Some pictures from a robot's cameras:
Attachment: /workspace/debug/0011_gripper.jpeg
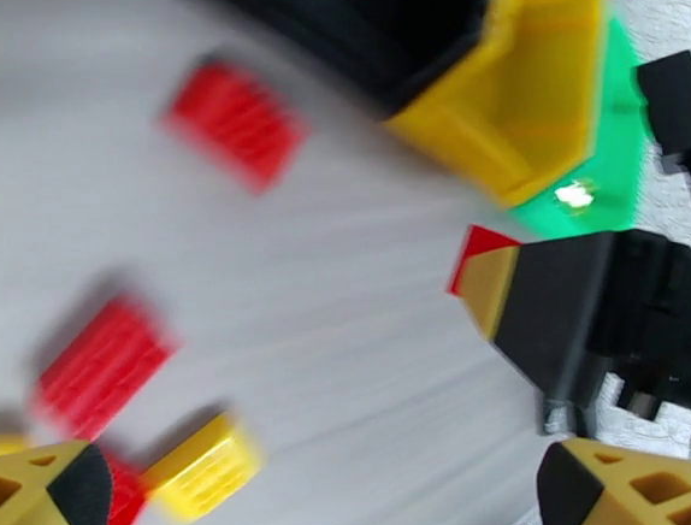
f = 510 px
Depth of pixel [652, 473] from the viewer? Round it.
~7 cm
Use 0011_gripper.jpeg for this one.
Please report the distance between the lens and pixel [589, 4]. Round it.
~30 cm
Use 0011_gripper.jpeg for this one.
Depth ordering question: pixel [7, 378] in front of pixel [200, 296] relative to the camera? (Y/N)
Y
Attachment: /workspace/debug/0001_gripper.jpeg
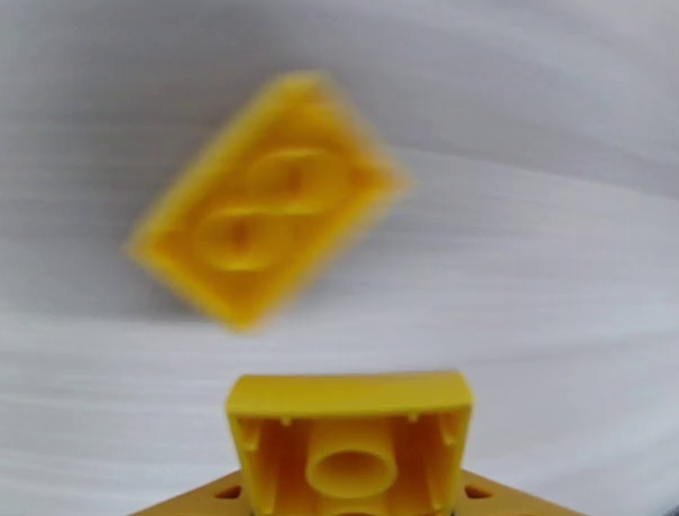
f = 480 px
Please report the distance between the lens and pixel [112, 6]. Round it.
~9 cm
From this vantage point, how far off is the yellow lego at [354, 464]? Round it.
~6 cm
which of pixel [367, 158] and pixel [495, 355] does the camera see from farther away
pixel [495, 355]
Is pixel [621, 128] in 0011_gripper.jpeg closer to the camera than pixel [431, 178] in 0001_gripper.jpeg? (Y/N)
N
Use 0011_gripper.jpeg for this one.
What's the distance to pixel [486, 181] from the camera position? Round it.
~30 cm
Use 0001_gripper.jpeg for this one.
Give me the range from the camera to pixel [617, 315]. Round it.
~17 cm
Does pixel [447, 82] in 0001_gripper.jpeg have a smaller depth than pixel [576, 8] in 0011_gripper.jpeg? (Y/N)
Y
